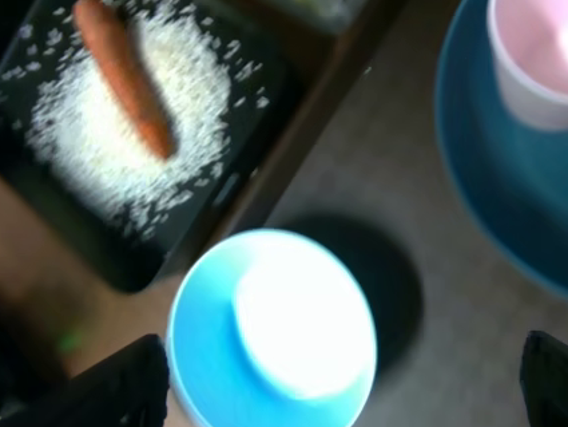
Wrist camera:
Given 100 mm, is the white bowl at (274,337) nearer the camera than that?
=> no
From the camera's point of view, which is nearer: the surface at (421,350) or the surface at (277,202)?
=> the surface at (421,350)
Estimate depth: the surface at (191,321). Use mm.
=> 265 mm
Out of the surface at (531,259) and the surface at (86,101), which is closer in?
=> the surface at (531,259)
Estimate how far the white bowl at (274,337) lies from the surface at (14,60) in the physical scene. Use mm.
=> 317 mm
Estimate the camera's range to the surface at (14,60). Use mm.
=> 384 mm
